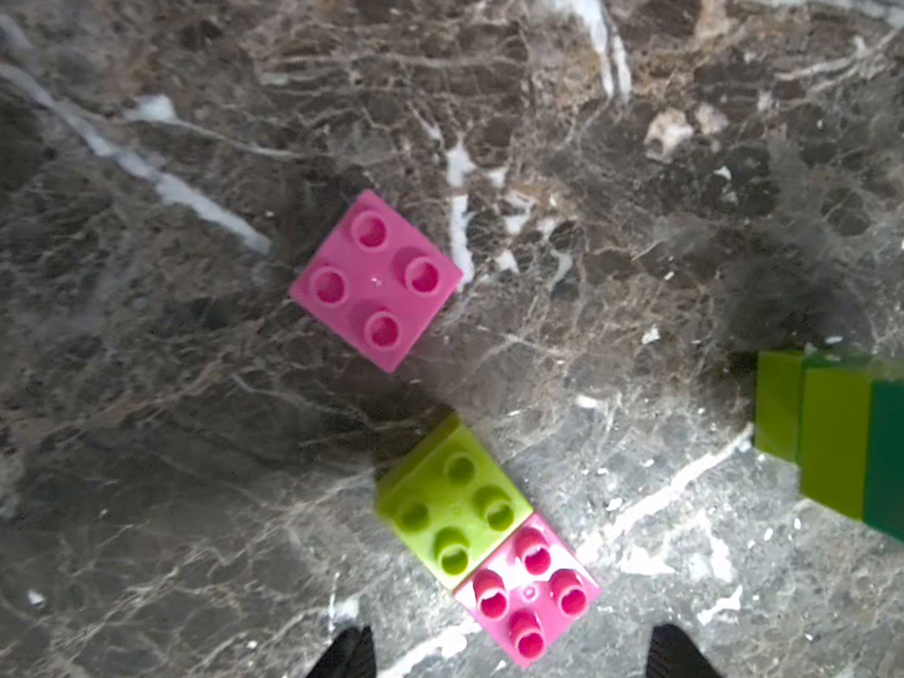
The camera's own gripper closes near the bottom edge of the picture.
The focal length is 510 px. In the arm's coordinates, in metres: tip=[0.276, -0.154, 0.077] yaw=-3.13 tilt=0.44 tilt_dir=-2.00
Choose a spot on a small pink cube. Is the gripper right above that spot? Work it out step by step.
Small pink cube: at (375, 285)
Spot straight below the gripper: (470, 547)
Offset right in the picture: about -0.023 m
Offset up in the picture: about 0.065 m
Picture right, in the arm's axes = (cos(yaw), sin(yaw)) = (cos(-3.13), sin(-3.13)) = (-1.000, -0.012)
Picture up, in the arm's axes = (-sin(yaw), cos(yaw)) = (0.012, -1.000)
Move = offset right * picture right + offset up * picture up = -0.023 * (-1.000, -0.012) + 0.065 * (0.012, -1.000) = (0.024, -0.065) m
New position = tip + move = (0.276, -0.154) + (0.024, -0.065) = (0.300, -0.219) m
Distance to move = sqrt(0.024^2 + (-0.065)^2) = 0.069 m
Lined up (within 0.02 m)? 0.069 >= 0.02, so no
